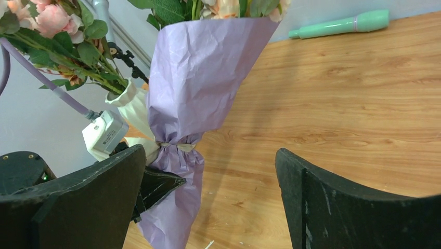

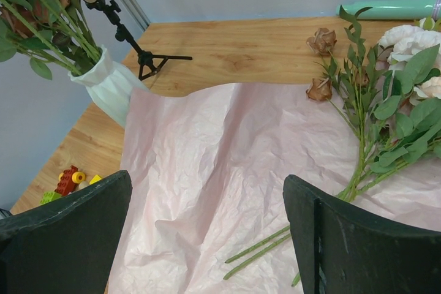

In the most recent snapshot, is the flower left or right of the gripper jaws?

Right

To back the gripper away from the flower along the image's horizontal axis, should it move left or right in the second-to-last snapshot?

Right

